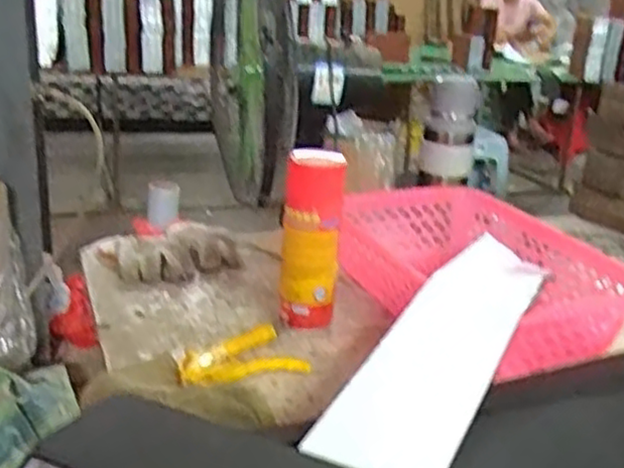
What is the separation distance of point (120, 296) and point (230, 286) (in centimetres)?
13.1

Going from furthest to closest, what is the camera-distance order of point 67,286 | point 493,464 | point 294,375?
point 67,286 > point 294,375 > point 493,464

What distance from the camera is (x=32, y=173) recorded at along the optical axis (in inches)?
56.40

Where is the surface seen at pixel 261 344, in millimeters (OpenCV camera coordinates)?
(-53, 117, 751)

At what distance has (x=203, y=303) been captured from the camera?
83.3 cm

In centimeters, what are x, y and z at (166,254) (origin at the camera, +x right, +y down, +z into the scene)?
(-18.5, 2.6, 90.2)

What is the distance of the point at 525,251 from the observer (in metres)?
0.945

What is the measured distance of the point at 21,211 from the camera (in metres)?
1.462

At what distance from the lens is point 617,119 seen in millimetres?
1229

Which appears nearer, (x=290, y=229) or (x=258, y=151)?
(x=290, y=229)

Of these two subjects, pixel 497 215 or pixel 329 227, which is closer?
pixel 329 227

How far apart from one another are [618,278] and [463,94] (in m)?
0.375

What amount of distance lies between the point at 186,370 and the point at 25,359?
3.201ft

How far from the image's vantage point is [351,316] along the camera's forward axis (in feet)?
2.732

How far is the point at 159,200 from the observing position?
202.2cm

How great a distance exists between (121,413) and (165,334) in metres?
0.286

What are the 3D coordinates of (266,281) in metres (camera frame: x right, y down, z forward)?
(-0.059, 0.063, 0.926)

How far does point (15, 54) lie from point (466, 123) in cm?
84.8

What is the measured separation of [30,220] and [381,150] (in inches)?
65.92

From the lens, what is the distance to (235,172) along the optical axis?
113.0 centimetres

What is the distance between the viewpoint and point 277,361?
0.704m

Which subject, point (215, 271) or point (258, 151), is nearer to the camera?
point (215, 271)

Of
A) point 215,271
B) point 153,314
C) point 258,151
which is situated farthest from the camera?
point 258,151
